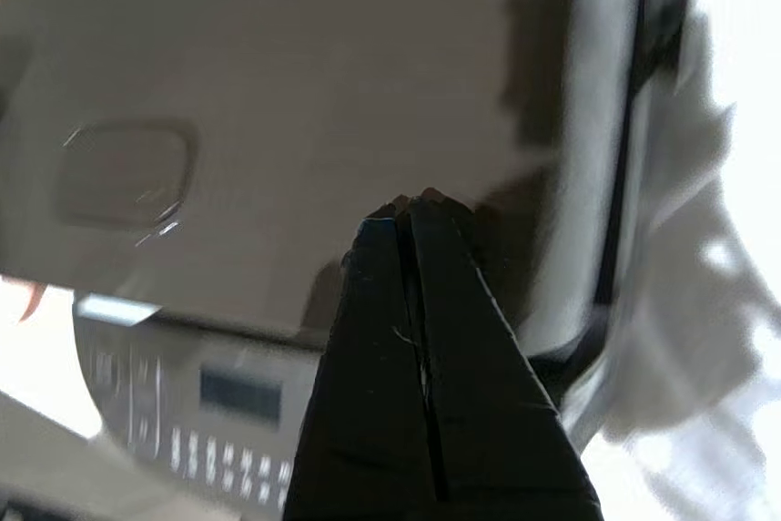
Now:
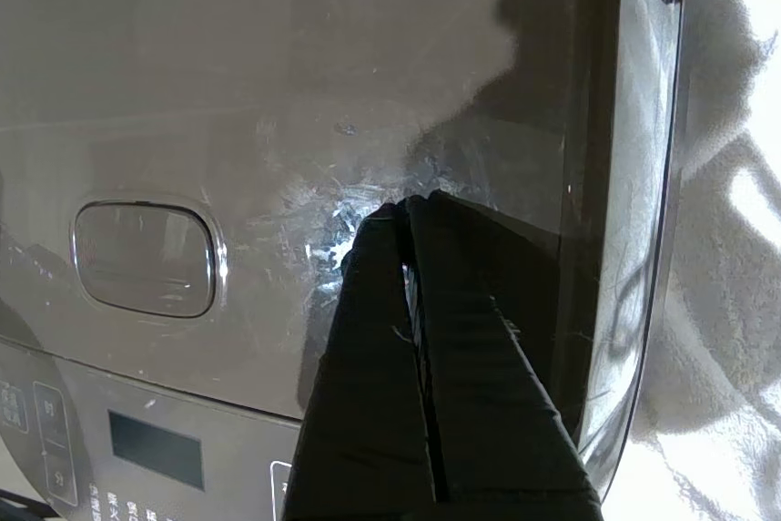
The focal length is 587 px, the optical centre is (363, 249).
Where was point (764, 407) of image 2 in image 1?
[723, 415]
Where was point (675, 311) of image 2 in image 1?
[646, 331]
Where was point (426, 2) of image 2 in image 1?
[478, 73]
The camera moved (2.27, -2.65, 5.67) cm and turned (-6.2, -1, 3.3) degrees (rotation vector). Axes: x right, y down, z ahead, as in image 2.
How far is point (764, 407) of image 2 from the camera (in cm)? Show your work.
Same point in image 1: (723, 415)
Lens distortion: small
Corrected for the turn = (723, 415) rotated by (6.2, 1, -3.3) degrees = (736, 329)
Parallax in y = 329 − 407 = -78 px
Pixels from centre = 329 − 249 = 80 px
Depth = (focal length × move down − pixels from centre × move ahead) ÷ parallax = (587 × (-2.65) − 80 × 5.67) ÷ (-78) = (-1555.55 − 453.6) ÷ (-78) = -2009.15 ÷ (-78) = 25.8 cm
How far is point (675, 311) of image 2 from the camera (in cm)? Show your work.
Same point in image 1: (646, 331)
Lens distortion: small
Corrected for the turn = (646, 331) rotated by (6.2, 1, -3.3) degrees = (659, 251)
Parallax in y = 251 − 311 = -60 px
Pixels from centre = 251 − 249 = 2 px
Depth = (focal length × move down − pixels from centre × move ahead) ÷ parallax = (587 × (-2.65) − 2 × 5.67) ÷ (-60) = (-1555.55 − 11.34) ÷ (-60) = -1566.89 ÷ (-60) = 26.1 cm
